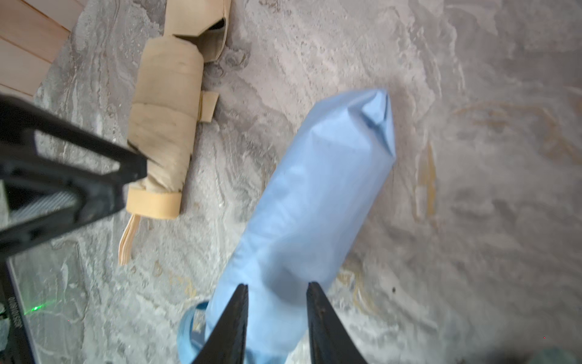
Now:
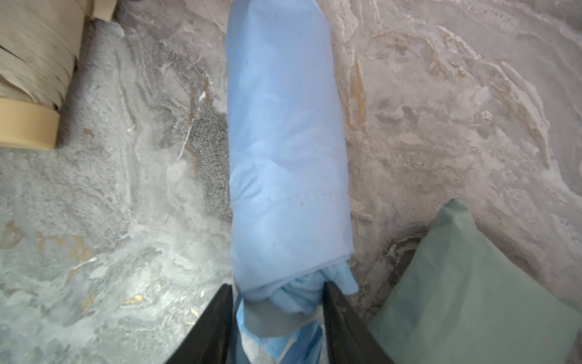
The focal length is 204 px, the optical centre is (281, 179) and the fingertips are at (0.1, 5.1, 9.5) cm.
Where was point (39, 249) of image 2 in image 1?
[170, 282]
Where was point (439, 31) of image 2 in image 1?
[568, 94]
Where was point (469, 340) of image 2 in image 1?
out of view
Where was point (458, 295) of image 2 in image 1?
out of view
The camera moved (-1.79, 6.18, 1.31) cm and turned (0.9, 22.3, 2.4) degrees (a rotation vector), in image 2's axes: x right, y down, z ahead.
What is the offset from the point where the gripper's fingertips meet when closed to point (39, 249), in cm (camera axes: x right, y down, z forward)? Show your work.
Match in image 1: (170, 282)
Lens distortion: small, but non-square pixels can throw off triangulation
Depth by eye ≈ 13.0 cm
Right of the camera ≈ -15.5 cm
Down from the camera ≈ 4.2 cm
Offset = (right, down, depth) − fingertips = (-15.5, 4.2, 13.0) − (0.1, 5.1, 9.5) = (-15.6, -0.9, 3.5) cm
Between the fingers? no
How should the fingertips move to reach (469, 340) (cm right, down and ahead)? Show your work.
Match in image 1: out of view, so can't triangulate
Depth by eye ≈ 9.5 cm
Right of the camera ≈ 8.8 cm
Down from the camera ≈ 7.0 cm
Offset = (right, down, depth) − fingertips = (8.8, 7.0, 9.5) − (0.1, 5.1, 9.5) = (8.7, 1.9, 0.0) cm
Between the fingers? no
